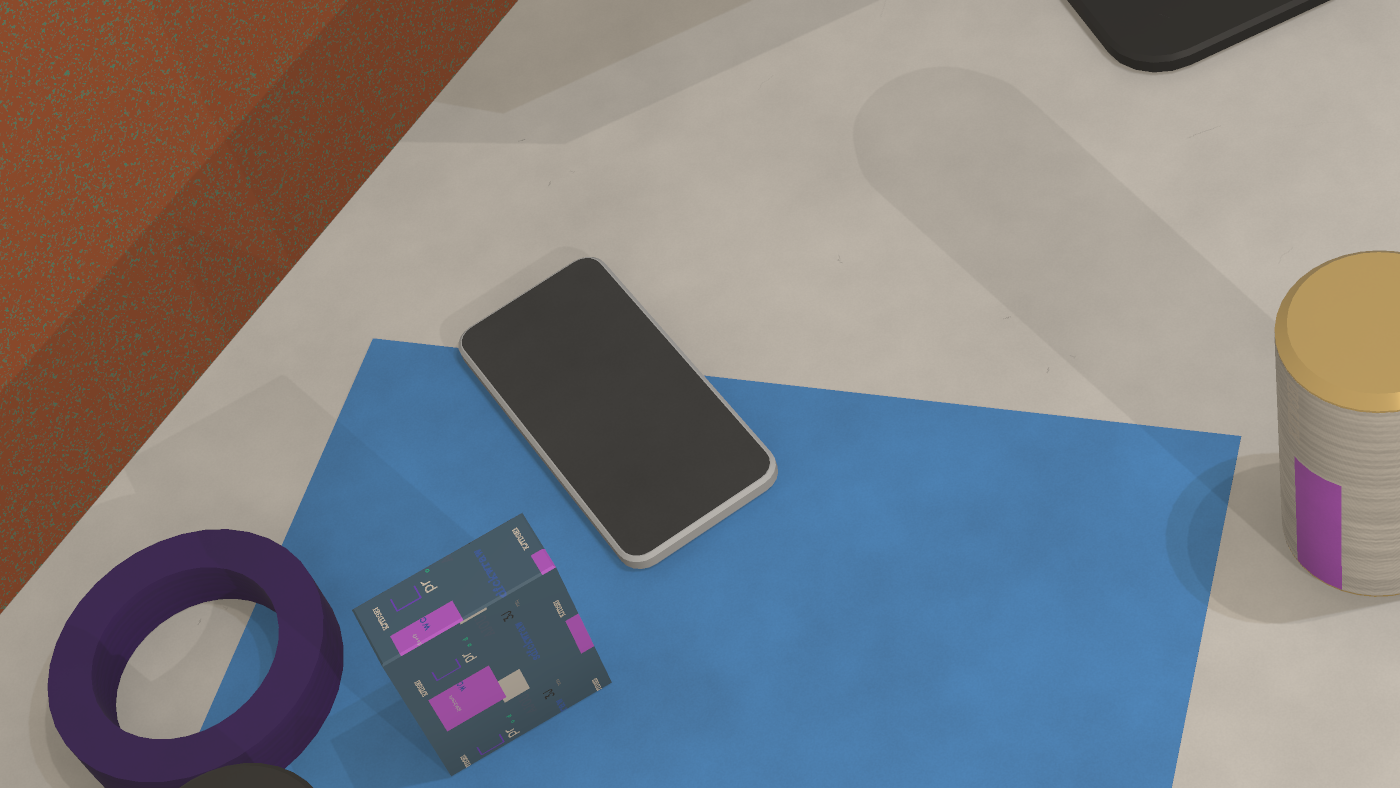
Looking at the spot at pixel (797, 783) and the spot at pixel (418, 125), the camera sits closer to the spot at pixel (797, 783).
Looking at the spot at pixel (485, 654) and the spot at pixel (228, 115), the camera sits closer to the spot at pixel (485, 654).
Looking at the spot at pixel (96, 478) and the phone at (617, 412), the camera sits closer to the phone at (617, 412).
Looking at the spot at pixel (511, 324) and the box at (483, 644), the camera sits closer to the box at (483, 644).
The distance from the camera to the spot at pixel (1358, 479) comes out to 805 mm.
